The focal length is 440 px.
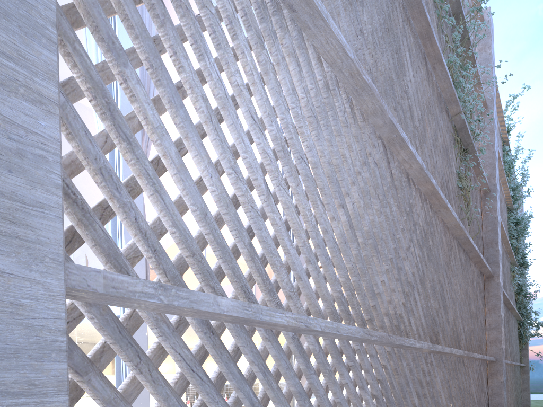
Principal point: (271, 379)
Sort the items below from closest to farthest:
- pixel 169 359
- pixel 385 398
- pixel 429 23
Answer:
pixel 385 398
pixel 429 23
pixel 169 359

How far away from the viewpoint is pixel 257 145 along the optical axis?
1006 millimetres

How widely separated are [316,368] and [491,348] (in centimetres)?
337

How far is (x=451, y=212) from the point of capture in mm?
2419

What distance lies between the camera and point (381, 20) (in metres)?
1.75

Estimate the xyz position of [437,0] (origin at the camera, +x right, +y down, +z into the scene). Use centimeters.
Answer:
(99, -226, 260)

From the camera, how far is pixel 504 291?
4.86 metres

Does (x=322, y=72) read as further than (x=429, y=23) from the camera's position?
No

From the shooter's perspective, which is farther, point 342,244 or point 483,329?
point 483,329

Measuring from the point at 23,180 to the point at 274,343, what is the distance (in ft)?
2.17

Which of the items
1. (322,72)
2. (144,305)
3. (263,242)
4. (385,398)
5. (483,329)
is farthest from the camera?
(483,329)

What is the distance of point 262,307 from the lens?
815 millimetres

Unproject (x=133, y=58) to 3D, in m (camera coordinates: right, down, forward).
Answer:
(-0.24, -0.56, 0.76)

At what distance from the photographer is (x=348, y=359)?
4.60ft

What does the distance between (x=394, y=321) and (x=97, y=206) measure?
1378 millimetres

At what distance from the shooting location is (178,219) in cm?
76

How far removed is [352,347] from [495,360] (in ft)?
9.72

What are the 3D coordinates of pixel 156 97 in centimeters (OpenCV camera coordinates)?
(-21, -52, 81)

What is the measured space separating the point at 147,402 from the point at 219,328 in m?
2.06

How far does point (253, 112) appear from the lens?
0.96 m

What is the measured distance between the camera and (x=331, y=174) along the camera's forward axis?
131cm

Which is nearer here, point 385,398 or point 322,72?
point 322,72

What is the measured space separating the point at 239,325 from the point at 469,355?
228 centimetres
